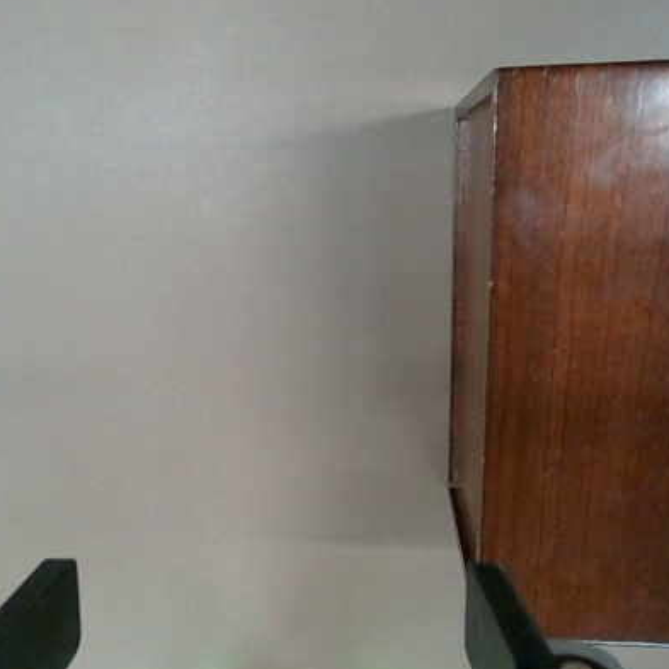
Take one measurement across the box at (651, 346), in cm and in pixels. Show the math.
Physical size ~ 33.8 cm
Endpoints: (651, 63), (651, 640)
Size in pixels = 640 - 63 = 577 px
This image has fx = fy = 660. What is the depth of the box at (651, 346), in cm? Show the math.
Depth = focal length * physical size / size in pixels = 660 * 33.8 / 577 = 38.7 cm
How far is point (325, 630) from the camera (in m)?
0.683
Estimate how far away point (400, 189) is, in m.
0.562
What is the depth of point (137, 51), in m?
0.556
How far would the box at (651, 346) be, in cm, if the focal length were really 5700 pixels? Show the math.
Depth = focal length * physical size / size in pixels = 5700 * 33.8 / 577 = 333.9 cm
